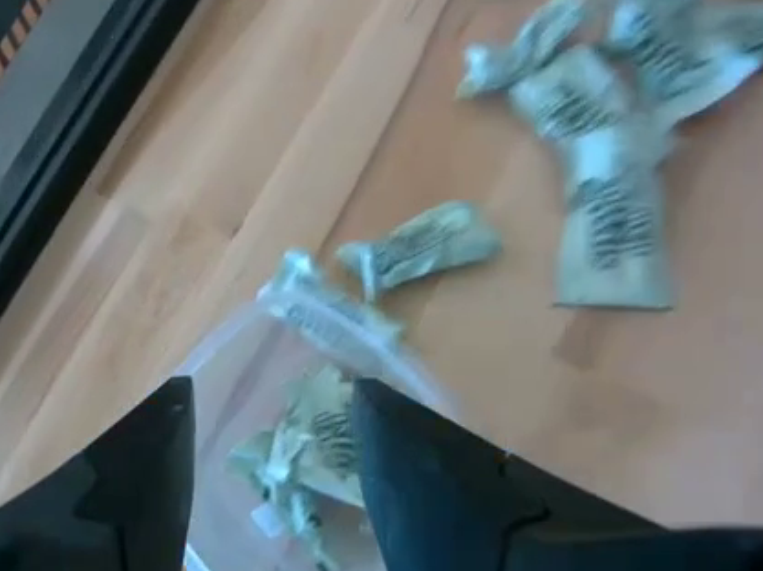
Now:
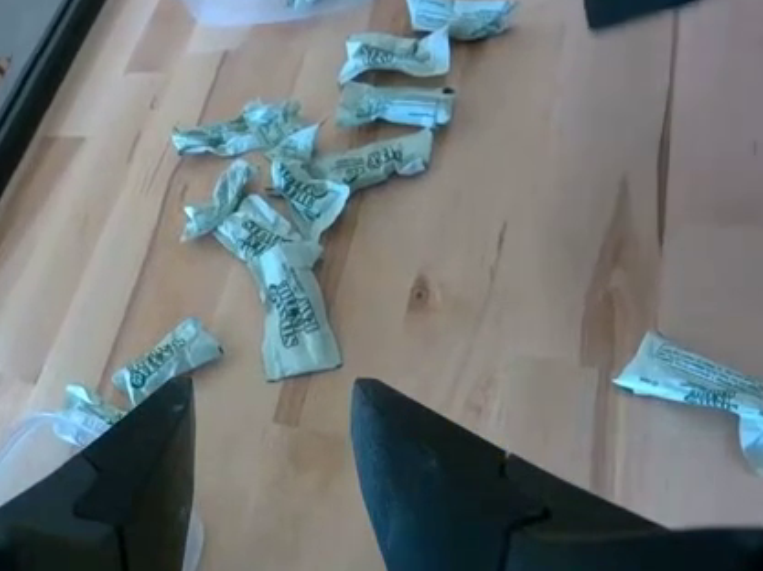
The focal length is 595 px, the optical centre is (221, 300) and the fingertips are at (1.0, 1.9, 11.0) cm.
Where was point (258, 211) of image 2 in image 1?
[583, 72]
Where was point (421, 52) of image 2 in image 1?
out of view
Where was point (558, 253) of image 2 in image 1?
out of view
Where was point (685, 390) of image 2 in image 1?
out of view
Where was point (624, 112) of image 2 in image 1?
out of view
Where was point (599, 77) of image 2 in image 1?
out of view
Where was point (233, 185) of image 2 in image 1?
[551, 30]
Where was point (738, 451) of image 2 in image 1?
out of view
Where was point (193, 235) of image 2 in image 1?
[476, 89]
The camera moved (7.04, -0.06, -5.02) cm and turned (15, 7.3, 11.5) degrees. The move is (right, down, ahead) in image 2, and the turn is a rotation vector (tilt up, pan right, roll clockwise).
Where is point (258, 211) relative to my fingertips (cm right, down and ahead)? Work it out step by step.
Same point in image 1: (583, 72)
Lens distortion: small
Without the rotation = (583, 72) rotated by (-15, -7.3, -11.5) degrees = (435, 194)
Disparity in x = 435 − 258 = 177 px
Pixels from centre = 435 − 221 = 214 px
Depth = (focal length × move right − pixels from centre × move ahead) / disparity = (595 × 7.04 − 214 × (-5.02)) / 177 = (4188.8 − (-1074.28)) / 177 = 5263.08 / 177 = 29.7 cm
Right of the camera = (x − centre x) × depth / focal length = (258 − 221) × 29.7 / 595 = 1.8 cm
Down from the camera = (y − centre y) × depth / focal length = (211 − 300) × 29.7 / 595 = -4.4 cm
Offset = (right, down, depth) − fingertips = (1.8, -4.4, 29.7) − (1.0, 1.9, 11.0) = (0.8, -6.3, 18.7) cm
If I closed now, would that point be between the fingertips? no
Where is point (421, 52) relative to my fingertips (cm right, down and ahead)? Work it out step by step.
Same point in image 1: out of view, so can't triangulate
Depth ≈ 29.8 cm
Right of the camera = (x − centre x) × depth / focal length = (421 − 221) × 29.8 / 595 = 10.0 cm
Down from the camera = (y − centre y) × depth / focal length = (52 − 300) × 29.8 / 595 = -12.4 cm
Offset = (right, down, depth) − fingertips = (10.0, -12.4, 29.8) − (1.0, 1.9, 11.0) = (9.0, -14.3, 18.8) cm
If I closed now, would that point be between the fingertips? no
